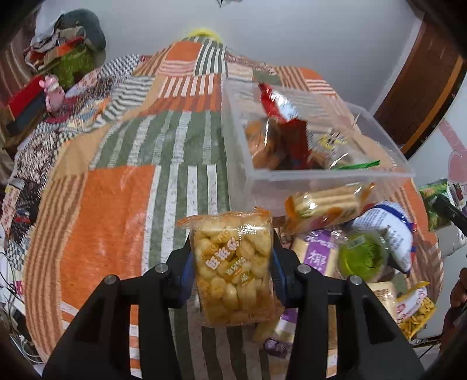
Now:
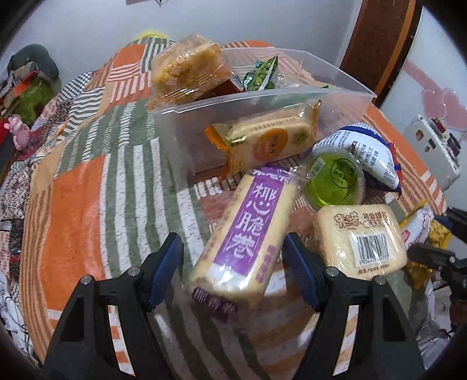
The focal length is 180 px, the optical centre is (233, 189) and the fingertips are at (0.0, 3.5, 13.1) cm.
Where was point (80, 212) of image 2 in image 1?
[120, 221]
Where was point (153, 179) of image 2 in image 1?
[208, 211]
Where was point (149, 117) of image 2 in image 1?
[205, 137]
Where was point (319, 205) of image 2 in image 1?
[345, 271]
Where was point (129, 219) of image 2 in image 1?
[177, 245]
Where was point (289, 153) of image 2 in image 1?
[335, 222]
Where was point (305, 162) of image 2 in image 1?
[344, 229]
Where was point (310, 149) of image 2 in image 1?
[352, 221]
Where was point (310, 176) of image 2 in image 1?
[347, 245]
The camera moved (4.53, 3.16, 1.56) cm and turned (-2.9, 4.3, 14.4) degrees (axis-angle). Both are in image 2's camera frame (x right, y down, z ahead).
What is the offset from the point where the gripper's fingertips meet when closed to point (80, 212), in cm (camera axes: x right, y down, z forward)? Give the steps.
Same point in image 1: (120, 221)
Lens distortion: too large to triangulate
Estimated depth ≈ 14.3 cm
Right of the camera ≈ -16.9 cm
Down from the camera ≈ 2.5 cm
Offset = (right, down, depth) - fingertips = (-16.9, 2.5, 14.3) - (0.0, 3.5, 13.1) = (-16.9, -1.0, 1.2) cm
Between the fingers? no
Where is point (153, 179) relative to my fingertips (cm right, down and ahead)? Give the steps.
Same point in image 1: (208, 211)
Lens distortion: too large to triangulate
Estimated depth ≈ 16.8 cm
Right of the camera ≈ -8.1 cm
Down from the camera ≈ -1.0 cm
Offset = (right, down, depth) - fingertips = (-8.1, -1.0, 16.8) - (0.0, 3.5, 13.1) = (-8.1, -4.5, 3.7) cm
Between the fingers? no
